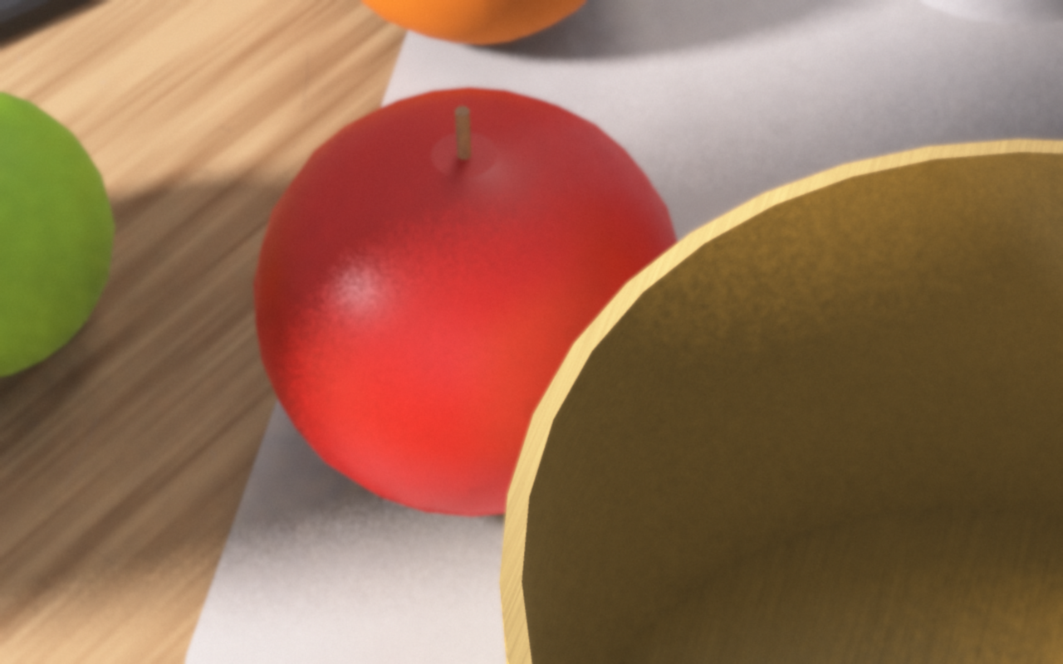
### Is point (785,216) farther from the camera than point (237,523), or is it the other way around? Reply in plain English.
Of point (785,216) and point (237,523), the one sitting further away is point (237,523).

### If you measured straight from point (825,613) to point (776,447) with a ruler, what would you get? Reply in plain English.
A string stretched from point (825,613) to point (776,447) would measure 3.5 centimetres.

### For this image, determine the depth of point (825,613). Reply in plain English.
The camera is separated from point (825,613) by 37.4 centimetres.

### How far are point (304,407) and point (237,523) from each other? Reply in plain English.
The Euclidean distance from point (304,407) to point (237,523) measures 4.4 centimetres.

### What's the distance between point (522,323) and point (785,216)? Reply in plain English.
The Euclidean distance from point (522,323) to point (785,216) measures 5.1 centimetres.

